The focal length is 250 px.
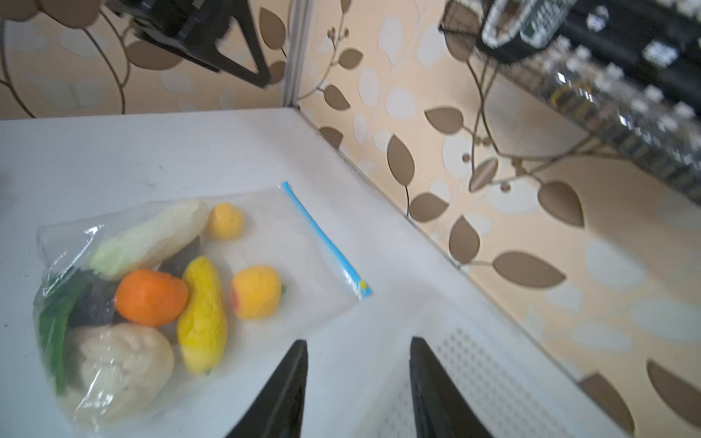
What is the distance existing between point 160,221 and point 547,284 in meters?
0.614

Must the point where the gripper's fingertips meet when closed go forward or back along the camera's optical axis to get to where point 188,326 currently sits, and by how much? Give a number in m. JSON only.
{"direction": "forward", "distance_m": 0.164}

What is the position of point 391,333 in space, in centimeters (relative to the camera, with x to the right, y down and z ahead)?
(4.8, 17.5, 37.8)

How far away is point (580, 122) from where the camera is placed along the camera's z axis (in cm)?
25.2

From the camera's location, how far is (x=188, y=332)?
0.255 metres

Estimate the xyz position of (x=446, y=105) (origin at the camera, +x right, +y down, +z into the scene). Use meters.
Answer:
(0.171, -0.197, 0.485)

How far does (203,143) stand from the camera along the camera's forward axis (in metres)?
0.512

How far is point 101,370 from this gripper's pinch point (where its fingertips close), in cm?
24.5

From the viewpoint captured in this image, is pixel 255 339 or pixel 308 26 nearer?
pixel 255 339

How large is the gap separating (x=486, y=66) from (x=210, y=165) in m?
0.535

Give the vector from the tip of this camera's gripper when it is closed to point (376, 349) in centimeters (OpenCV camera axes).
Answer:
(2.5, 13.5, 25.9)

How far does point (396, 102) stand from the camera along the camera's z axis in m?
0.554

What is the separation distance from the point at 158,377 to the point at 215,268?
0.394 feet

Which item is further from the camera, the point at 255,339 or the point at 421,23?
the point at 421,23

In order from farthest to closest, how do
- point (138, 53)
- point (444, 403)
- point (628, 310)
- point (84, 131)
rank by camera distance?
point (138, 53) > point (84, 131) > point (628, 310) > point (444, 403)

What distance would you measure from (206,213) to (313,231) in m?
0.179

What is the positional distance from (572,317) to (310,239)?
0.490 m

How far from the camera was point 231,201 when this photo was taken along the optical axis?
1.444ft

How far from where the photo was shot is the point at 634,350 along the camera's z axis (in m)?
0.397

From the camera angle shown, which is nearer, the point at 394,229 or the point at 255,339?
the point at 255,339

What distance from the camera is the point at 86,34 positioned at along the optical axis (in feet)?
1.446

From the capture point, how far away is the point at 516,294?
1.628 feet

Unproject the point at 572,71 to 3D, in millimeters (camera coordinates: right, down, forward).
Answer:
(213, -133, 246)

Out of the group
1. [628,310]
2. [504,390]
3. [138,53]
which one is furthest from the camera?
[138,53]

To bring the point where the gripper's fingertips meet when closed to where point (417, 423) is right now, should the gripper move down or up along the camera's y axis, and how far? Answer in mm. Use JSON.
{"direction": "down", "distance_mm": 23}

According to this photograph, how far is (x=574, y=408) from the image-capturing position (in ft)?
1.321

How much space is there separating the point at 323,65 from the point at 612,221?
0.692 m
